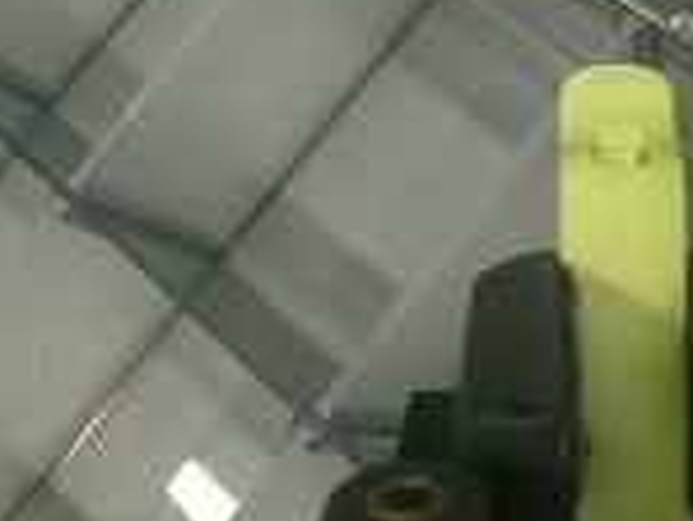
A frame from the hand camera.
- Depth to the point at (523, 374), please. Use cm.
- Close to 7 cm.
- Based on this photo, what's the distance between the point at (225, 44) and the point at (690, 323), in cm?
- Close to 8 cm.
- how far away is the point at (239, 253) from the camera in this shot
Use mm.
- 179 mm from the camera.
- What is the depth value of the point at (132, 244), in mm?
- 145 mm, roughly.
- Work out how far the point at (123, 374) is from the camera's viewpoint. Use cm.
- Its depth is about 18 cm.
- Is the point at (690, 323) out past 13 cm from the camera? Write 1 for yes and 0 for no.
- 0
